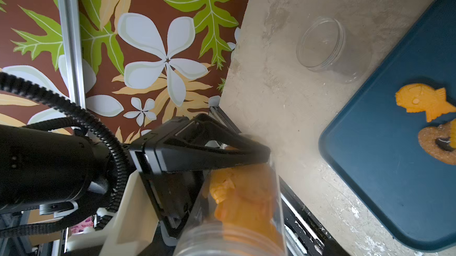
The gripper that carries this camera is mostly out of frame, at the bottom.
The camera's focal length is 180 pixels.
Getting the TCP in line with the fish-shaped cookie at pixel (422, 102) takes twenty-four centimetres right and four centimetres up.
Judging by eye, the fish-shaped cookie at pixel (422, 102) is twenty-three centimetres from the camera.
